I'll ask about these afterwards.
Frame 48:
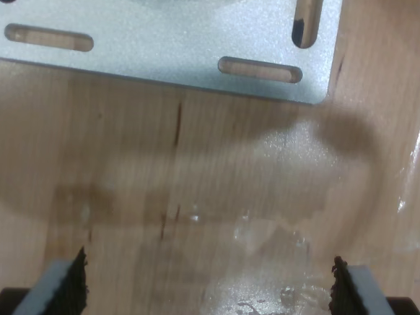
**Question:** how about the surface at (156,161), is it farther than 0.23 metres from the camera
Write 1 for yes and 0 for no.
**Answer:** 0

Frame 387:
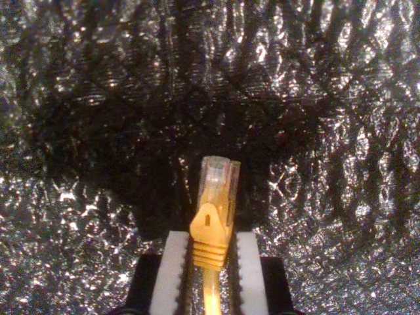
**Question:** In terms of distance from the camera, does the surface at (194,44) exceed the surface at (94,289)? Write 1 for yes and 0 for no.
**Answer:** 0

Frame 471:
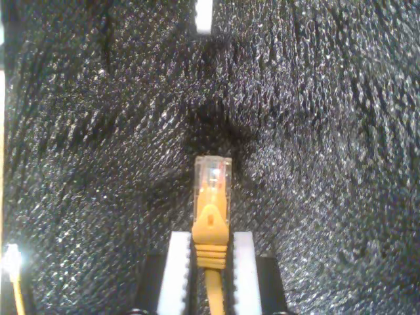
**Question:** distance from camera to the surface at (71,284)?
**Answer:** 0.406 metres.

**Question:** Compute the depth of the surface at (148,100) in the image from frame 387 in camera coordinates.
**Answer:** 0.118 metres.

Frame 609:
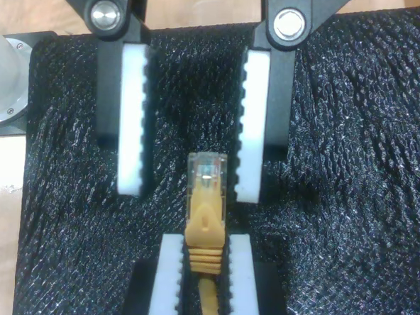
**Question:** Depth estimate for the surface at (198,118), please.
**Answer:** 0.451 metres.

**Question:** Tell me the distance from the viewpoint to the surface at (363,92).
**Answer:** 0.431 metres.

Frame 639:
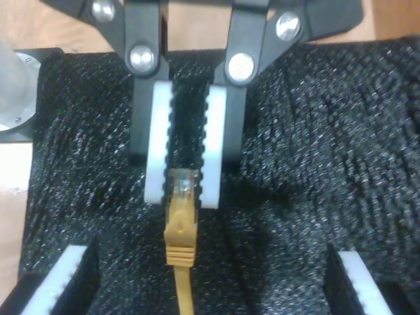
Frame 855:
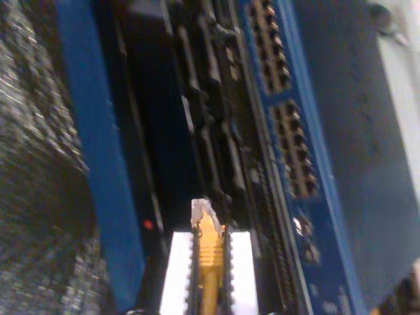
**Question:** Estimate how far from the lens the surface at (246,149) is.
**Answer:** 0.374 metres.

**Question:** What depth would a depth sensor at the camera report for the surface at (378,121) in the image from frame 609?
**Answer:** 0.424 metres.

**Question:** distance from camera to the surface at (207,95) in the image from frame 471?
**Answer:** 0.407 metres.

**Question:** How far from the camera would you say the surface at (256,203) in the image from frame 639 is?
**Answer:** 0.445 metres.

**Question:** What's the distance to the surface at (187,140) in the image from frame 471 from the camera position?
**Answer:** 0.406 metres.

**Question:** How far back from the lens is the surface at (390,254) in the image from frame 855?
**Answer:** 0.399 metres.

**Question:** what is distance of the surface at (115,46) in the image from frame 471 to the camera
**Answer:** 0.419 metres.

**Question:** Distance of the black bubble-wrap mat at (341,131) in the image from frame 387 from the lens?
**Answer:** 0.129 metres.

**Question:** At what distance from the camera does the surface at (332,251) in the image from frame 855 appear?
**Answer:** 0.338 metres.

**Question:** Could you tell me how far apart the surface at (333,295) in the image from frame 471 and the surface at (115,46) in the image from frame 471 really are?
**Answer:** 0.329 metres.

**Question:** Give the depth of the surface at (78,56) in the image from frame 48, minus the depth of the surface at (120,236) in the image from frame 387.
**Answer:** 0.023 metres.

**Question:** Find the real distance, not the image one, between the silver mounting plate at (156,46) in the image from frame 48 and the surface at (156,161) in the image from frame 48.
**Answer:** 0.043 metres.

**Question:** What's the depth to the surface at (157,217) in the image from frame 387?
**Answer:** 0.136 metres.

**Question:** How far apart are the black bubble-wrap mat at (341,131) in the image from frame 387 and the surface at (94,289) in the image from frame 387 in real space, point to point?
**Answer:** 0.103 metres.

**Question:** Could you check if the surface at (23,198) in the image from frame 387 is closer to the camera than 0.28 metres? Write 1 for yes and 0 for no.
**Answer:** 1

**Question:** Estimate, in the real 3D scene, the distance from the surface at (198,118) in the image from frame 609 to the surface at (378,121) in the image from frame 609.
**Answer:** 0.179 metres.

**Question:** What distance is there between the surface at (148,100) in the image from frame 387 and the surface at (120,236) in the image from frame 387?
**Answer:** 0.050 metres.

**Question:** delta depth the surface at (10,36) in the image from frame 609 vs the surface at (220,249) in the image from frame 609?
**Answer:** 0.482 metres.

